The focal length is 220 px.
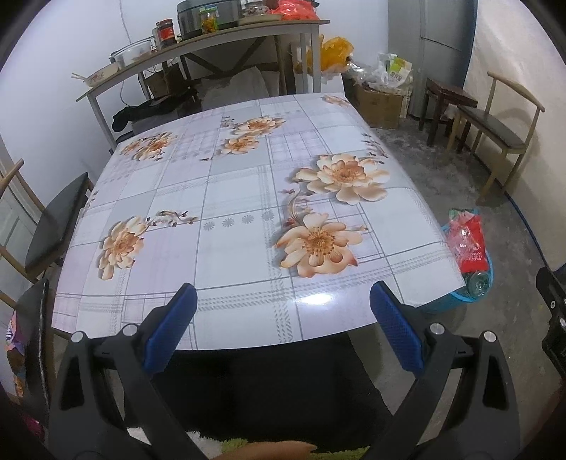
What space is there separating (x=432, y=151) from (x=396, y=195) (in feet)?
4.374

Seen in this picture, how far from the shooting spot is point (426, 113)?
4.106 ft

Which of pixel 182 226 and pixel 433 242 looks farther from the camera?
pixel 182 226

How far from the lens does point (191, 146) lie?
0.415 m

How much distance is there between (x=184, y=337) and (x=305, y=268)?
142 millimetres

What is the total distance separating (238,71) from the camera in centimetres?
131.5

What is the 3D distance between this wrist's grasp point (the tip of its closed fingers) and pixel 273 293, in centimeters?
7.6

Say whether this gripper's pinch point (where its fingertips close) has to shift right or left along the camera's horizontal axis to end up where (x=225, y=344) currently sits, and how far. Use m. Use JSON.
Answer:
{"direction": "left", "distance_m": 0.053}

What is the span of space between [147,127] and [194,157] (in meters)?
0.890

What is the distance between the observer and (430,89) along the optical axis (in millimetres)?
1024

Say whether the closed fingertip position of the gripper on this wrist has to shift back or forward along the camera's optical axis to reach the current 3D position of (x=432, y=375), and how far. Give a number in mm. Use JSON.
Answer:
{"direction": "back", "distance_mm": 91}

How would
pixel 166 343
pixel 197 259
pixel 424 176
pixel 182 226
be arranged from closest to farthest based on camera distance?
1. pixel 166 343
2. pixel 197 259
3. pixel 182 226
4. pixel 424 176

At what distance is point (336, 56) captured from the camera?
1.299 meters

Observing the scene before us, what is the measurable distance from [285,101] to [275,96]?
35.41 inches

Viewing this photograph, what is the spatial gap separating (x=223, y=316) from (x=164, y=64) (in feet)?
5.922

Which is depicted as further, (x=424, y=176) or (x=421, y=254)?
(x=424, y=176)

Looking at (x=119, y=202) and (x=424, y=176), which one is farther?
(x=424, y=176)

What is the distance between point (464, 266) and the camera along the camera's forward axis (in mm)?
461

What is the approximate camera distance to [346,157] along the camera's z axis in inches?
12.91

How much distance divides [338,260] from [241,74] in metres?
1.386

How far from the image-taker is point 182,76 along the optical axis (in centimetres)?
144.2

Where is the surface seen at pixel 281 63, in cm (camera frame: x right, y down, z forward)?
(-2.3, -112.3, 119.7)

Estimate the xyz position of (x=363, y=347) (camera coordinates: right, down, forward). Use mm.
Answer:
(246, 376, 566)

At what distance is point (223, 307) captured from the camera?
0.635 feet

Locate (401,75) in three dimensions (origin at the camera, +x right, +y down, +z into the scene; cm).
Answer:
(93.9, -120.4, 124.3)

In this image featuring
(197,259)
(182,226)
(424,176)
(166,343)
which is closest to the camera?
(166,343)

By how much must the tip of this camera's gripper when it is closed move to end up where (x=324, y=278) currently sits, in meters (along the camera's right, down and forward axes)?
(0.039, 0.016, 0.074)
